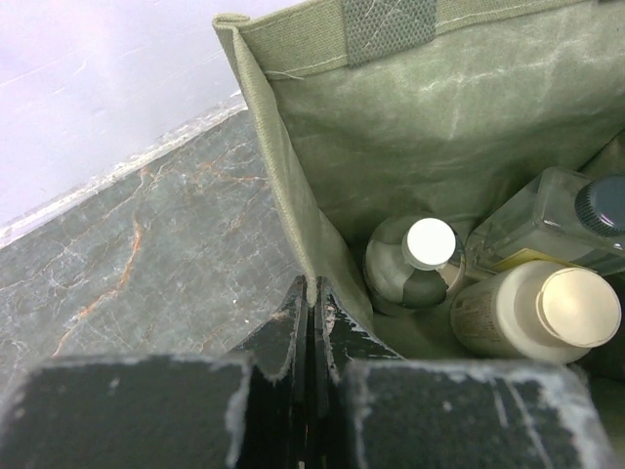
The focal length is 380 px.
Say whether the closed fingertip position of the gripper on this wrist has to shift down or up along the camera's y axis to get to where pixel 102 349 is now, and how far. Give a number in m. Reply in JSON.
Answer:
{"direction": "down", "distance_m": 0.099}

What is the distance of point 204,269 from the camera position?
0.404m

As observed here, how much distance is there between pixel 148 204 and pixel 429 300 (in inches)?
12.65

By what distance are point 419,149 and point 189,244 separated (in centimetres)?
27.6

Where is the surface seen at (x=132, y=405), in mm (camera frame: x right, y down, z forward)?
(-16, 14, 32)

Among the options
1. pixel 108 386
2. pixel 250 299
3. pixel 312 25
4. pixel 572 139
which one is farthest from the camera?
pixel 250 299

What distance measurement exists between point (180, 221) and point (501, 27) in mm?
352

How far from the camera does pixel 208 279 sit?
0.400 metres

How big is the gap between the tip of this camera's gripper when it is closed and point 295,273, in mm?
249

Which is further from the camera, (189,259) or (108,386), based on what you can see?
(189,259)

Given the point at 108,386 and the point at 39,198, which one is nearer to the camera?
the point at 108,386

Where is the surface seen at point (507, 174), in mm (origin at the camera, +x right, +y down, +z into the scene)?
(148, -47, 298)

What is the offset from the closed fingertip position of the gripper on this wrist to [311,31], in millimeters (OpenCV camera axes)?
(-1, -99, 0)

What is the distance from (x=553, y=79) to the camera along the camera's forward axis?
0.195 meters

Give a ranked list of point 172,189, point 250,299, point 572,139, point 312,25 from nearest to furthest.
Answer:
1. point 312,25
2. point 572,139
3. point 250,299
4. point 172,189

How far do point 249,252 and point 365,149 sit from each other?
0.698 feet

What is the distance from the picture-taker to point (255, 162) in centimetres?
43.2

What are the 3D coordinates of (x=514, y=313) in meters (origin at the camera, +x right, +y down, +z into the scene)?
(0.129, 0.052, 0.249)

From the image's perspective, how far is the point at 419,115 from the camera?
201 mm

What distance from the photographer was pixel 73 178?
1.338ft

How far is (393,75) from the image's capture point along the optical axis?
0.577 ft

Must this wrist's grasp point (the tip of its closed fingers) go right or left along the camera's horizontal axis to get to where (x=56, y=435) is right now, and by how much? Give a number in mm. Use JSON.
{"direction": "left", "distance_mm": 19}

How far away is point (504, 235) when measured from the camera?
281mm

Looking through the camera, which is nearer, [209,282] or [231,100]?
[209,282]

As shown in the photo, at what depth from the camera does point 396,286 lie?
0.270 metres

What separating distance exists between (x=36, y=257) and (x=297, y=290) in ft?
1.392

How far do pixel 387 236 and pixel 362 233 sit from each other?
0.075 meters
